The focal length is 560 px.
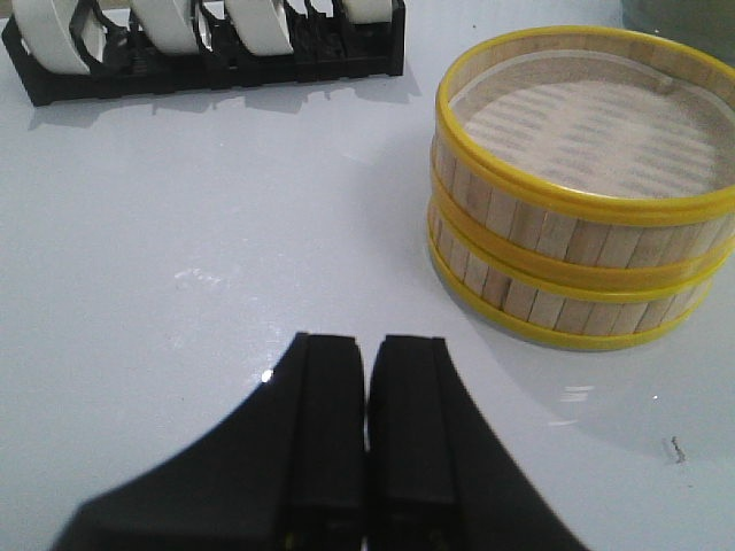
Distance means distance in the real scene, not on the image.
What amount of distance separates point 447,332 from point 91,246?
29.4 cm

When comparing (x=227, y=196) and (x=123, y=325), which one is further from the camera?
(x=227, y=196)

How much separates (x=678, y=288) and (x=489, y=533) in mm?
345

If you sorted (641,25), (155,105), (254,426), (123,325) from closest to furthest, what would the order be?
(254,426)
(123,325)
(155,105)
(641,25)

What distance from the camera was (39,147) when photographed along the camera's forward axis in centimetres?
55.6

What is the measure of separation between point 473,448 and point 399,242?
1.279 ft

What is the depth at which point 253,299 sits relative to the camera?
425mm

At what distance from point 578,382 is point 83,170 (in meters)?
0.464

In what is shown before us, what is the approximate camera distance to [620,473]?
33.6 cm

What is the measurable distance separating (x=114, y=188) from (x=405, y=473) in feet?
1.650

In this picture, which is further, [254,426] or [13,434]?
[13,434]

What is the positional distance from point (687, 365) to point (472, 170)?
203 millimetres

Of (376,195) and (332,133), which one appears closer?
(376,195)

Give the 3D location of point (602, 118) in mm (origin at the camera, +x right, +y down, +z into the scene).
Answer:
(173, -97, 420)

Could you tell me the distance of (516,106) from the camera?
42.7cm

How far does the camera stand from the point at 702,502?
0.325 m

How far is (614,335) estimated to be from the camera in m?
0.386

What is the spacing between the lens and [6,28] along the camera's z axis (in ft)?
1.823

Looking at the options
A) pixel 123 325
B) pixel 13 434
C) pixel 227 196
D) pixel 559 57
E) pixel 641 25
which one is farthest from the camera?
pixel 641 25

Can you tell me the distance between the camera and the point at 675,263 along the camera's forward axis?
1.107ft

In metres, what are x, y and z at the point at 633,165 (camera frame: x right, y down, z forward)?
(0.179, -0.057, 0.382)

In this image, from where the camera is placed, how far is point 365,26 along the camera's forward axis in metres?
0.635

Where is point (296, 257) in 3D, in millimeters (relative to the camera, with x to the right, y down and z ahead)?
(-58, 6, 456)
